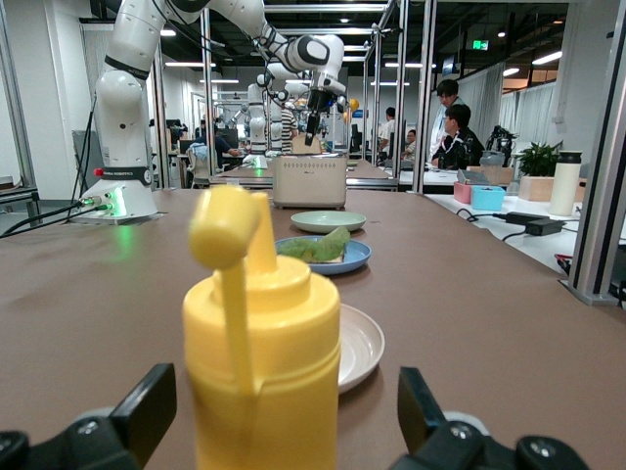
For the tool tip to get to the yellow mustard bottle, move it one centimetre to the left, four centimetres up and three centimetres back.
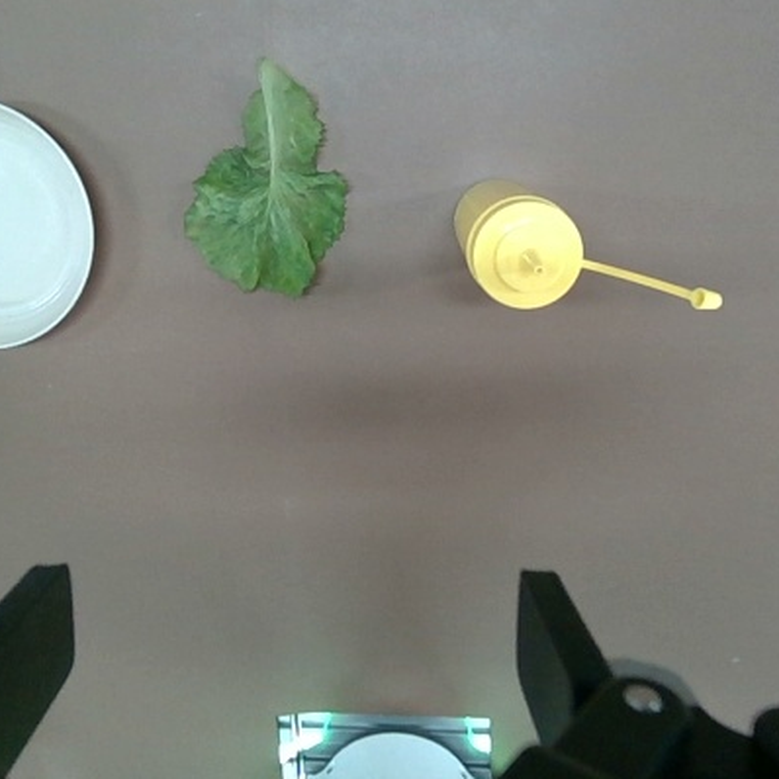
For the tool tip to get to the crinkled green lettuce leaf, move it five centimetres to the left, eight centimetres up and forty-three centimetres forward.
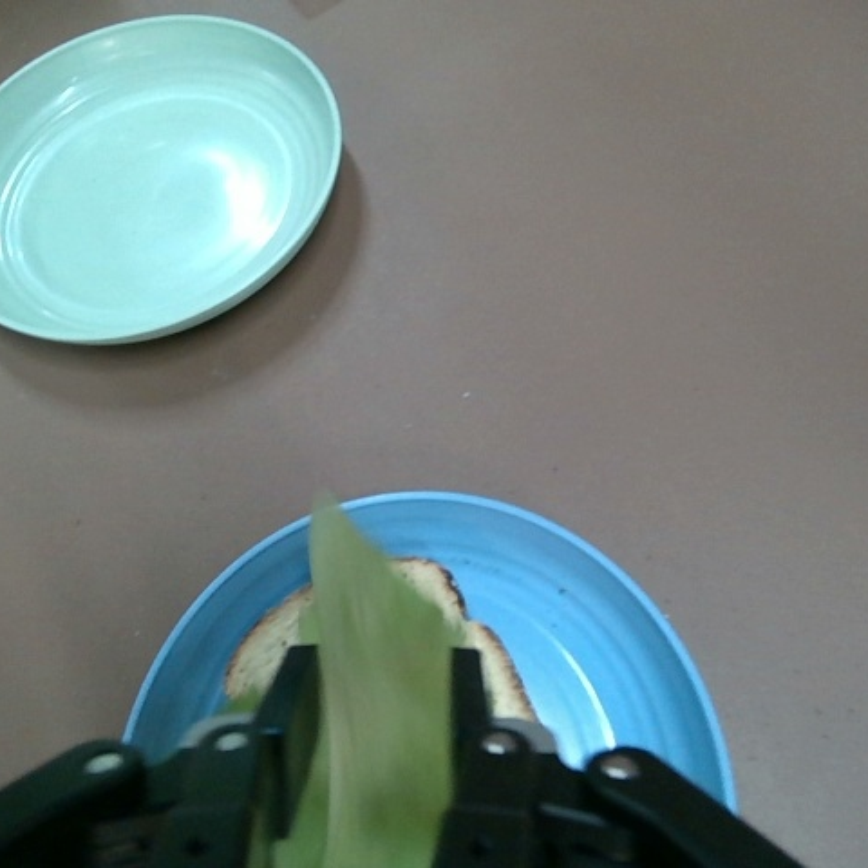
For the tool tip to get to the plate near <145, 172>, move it thirteen centimetres to the left, seventeen centimetres up and twenty centimetres forward.
